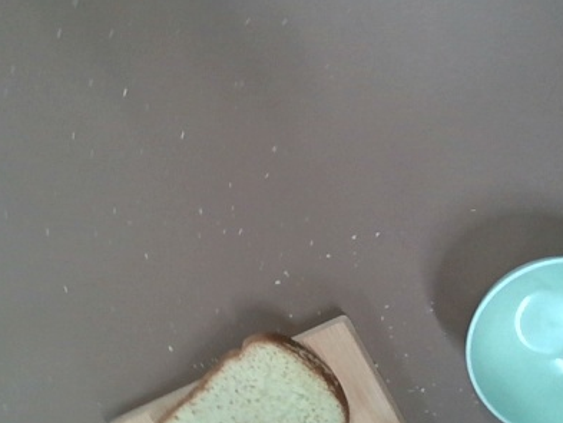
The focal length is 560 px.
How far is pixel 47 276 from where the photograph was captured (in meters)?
0.472

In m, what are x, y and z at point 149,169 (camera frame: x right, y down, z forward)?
(-0.101, -0.031, 0.434)

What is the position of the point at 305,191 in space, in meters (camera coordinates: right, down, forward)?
(0.018, -0.014, 0.404)

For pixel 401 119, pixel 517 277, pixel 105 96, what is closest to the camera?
pixel 517 277

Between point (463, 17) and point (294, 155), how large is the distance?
0.471ft

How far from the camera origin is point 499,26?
0.356 meters

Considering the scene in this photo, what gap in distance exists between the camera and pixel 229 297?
1.421 feet

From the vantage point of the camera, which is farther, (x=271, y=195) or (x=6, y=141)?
(x=6, y=141)

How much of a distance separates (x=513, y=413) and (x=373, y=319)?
0.379 ft

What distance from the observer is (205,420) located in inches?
16.39

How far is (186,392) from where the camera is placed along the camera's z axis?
0.445m

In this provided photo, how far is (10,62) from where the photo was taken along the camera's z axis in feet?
1.480

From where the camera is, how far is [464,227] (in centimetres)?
37.9

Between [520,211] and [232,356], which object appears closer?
[520,211]

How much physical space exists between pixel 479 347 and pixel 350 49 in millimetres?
217

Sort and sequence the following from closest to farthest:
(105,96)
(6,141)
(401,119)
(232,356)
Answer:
1. (401,119)
2. (232,356)
3. (105,96)
4. (6,141)

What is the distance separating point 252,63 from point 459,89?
14.3 centimetres

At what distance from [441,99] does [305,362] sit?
8.02 inches

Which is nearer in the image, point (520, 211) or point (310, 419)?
point (520, 211)

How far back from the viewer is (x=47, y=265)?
1.545 ft

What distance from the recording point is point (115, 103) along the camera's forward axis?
433 mm

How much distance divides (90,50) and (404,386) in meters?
0.346

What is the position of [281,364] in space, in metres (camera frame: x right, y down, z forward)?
(0.000, 0.111, 0.394)
